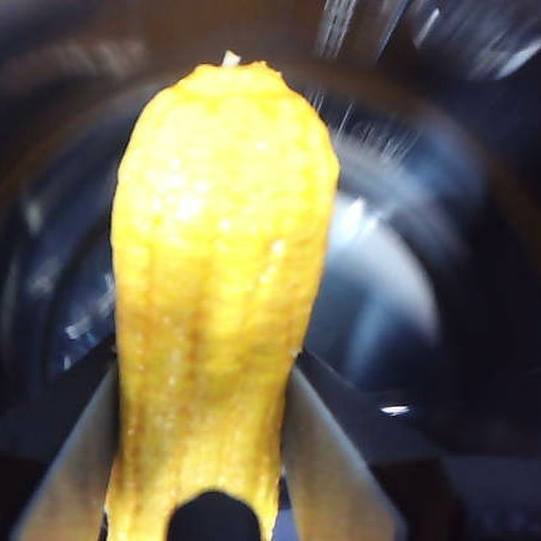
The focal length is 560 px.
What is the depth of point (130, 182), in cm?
9.3
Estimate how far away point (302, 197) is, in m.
0.091
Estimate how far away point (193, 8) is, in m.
0.177
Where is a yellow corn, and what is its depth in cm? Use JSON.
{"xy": [216, 291], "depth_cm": 9.3}
